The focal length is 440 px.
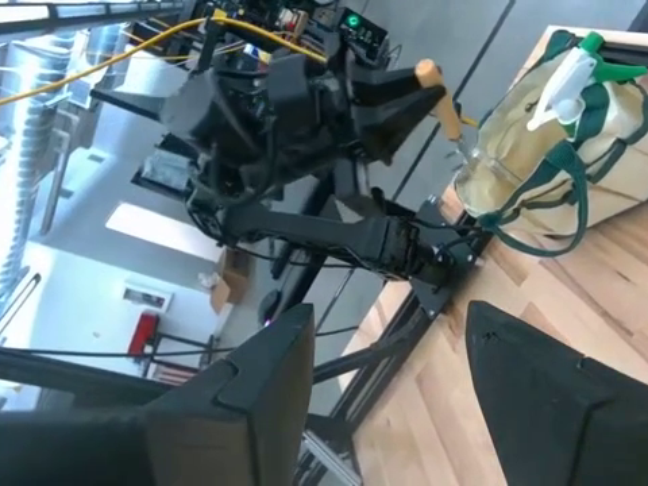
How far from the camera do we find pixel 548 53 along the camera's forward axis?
434mm

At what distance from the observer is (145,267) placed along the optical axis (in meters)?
5.691

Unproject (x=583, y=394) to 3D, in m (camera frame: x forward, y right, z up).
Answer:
(0.060, 0.037, -0.022)

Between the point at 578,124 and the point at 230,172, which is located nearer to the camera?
the point at 578,124

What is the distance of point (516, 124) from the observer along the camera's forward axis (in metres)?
0.480

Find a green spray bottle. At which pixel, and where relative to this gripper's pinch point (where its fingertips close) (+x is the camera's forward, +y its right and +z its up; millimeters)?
(577, 68), offset (257, 203, 171)

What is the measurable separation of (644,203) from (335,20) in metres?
4.152

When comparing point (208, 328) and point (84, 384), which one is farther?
point (208, 328)

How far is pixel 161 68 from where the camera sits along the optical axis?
5223 millimetres

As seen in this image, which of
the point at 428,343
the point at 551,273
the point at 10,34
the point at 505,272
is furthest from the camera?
the point at 10,34

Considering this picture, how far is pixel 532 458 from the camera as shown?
7.3 cm

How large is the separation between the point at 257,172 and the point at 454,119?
0.615 feet

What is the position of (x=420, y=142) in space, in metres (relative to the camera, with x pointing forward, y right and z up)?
(2.839, 0.636, 0.661)

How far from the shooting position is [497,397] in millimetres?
85

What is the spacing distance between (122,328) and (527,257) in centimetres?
582.9

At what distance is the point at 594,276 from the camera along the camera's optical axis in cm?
46.2

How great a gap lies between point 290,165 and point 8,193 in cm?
510.1

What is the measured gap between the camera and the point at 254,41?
1322mm
